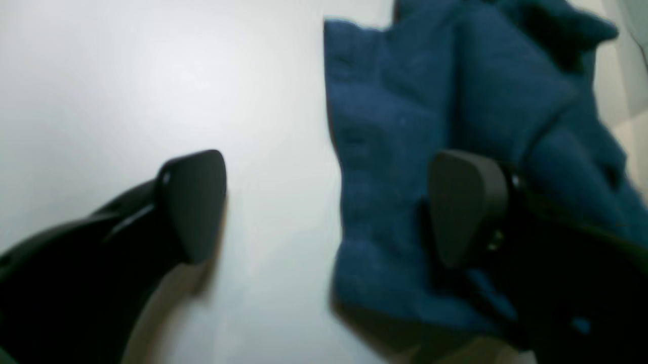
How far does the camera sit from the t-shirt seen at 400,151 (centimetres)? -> 15.2cm.
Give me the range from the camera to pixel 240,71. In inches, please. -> I'd say 5.9in.
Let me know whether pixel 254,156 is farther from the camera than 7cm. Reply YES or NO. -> YES.
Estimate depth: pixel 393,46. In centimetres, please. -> I'd say 17.6cm.
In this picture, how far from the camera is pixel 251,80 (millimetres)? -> Approximately 149mm.
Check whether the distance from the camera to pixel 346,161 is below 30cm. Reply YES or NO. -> YES.
